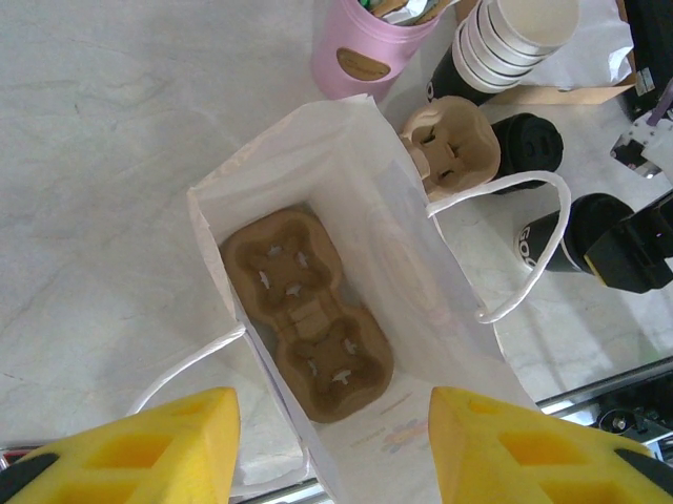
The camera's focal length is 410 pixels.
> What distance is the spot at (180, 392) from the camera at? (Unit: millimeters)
roughly 426 mm
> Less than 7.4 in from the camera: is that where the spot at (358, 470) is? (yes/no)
no
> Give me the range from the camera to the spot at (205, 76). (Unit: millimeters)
roughly 475 mm
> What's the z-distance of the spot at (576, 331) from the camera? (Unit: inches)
roughly 21.1 in
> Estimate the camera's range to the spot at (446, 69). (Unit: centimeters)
roughly 46.0 cm
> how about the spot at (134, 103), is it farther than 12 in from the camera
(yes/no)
yes
